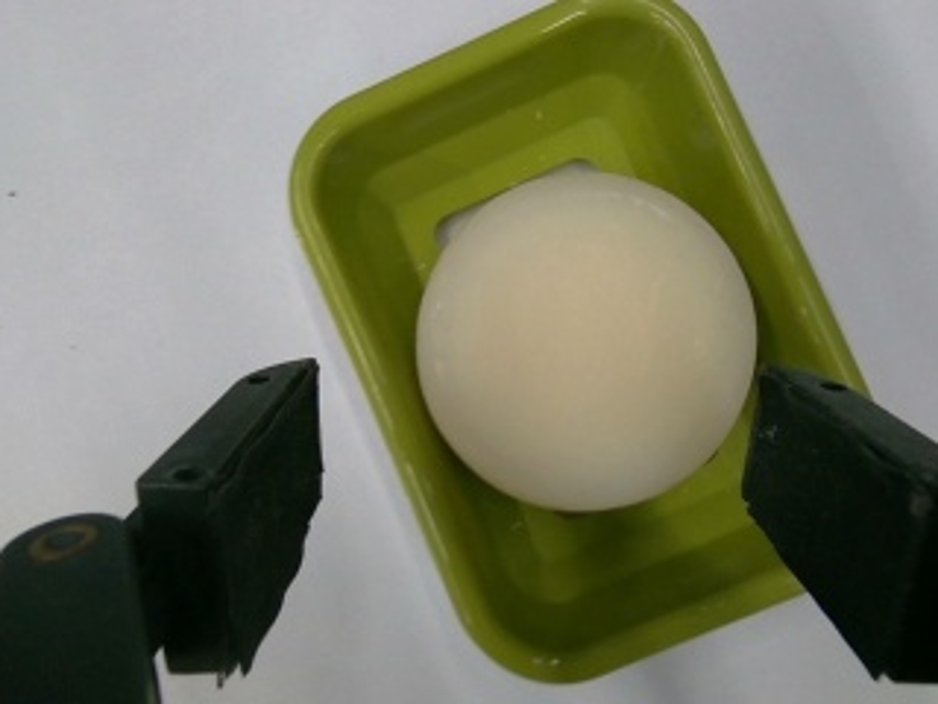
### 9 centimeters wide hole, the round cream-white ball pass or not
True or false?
True

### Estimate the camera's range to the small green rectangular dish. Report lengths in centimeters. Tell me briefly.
In camera coordinates, the small green rectangular dish has a depth of 14.8 centimeters.

